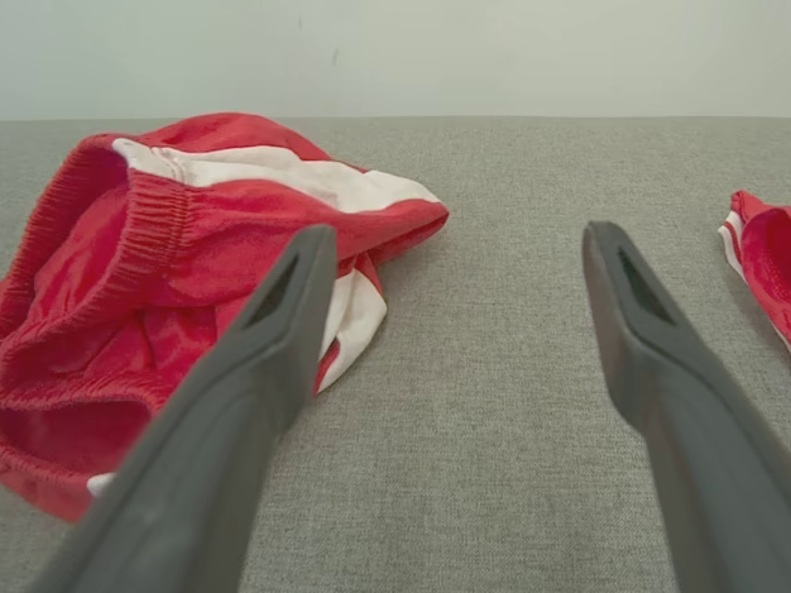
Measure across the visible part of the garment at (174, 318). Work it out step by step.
Real size ≈ 17.2 cm
Edges: (53, 512), (291, 131)
Size in pixels = sqrt((291 - 53)^2 + (512 - 131)^2) = 449 px
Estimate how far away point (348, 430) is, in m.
0.23
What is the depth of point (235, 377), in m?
0.08
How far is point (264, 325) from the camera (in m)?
0.09
